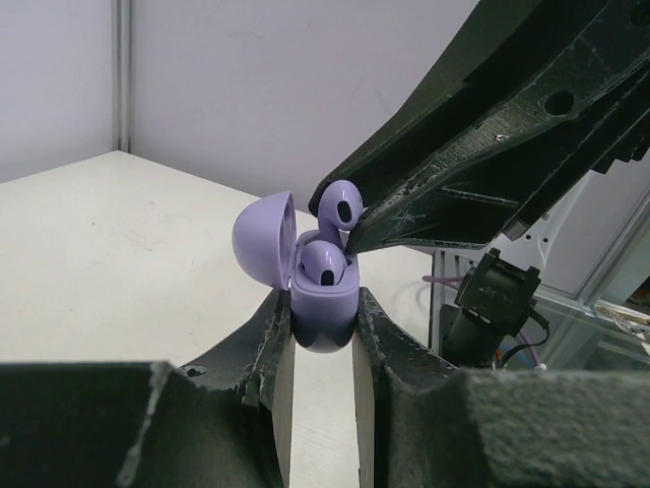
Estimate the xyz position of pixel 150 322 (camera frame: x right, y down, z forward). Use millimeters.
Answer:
(-198, 85, 449)

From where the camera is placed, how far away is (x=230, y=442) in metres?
0.057

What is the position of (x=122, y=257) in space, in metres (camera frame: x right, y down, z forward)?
(-0.275, 0.013, 0.537)

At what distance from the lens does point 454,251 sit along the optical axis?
812mm

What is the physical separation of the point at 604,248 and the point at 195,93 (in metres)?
0.845

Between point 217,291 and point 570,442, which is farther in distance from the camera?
point 217,291

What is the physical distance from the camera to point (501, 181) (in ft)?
0.483

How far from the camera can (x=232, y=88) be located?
2.569 ft

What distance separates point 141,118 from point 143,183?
201mm

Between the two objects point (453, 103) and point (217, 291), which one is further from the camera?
point (217, 291)

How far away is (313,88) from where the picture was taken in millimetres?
745

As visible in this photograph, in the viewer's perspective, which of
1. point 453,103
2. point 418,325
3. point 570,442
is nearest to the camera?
point 570,442

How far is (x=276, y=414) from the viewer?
0.270ft

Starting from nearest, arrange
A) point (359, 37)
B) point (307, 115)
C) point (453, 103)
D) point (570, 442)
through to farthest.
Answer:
point (570, 442)
point (453, 103)
point (359, 37)
point (307, 115)

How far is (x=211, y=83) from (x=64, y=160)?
12.52 inches

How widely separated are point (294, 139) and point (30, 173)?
0.475 metres

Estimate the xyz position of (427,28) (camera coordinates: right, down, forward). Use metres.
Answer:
(0.170, -0.366, 0.660)

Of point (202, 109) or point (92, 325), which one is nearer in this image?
point (92, 325)

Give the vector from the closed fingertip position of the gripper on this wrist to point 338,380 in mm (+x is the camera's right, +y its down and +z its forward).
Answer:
(15, 129, 292)

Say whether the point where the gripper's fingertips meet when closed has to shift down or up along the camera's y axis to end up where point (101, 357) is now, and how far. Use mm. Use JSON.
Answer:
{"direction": "down", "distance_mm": 91}

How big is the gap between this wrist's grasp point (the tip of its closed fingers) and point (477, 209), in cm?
6.7

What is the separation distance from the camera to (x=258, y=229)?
0.112 m

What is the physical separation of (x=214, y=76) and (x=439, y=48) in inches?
16.78

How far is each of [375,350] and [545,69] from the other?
106mm

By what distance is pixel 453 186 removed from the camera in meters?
0.137

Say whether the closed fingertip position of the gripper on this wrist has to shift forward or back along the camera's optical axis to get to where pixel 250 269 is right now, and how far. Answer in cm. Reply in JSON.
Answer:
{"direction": "back", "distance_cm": 3.4}

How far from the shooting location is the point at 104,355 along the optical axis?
39.4 centimetres
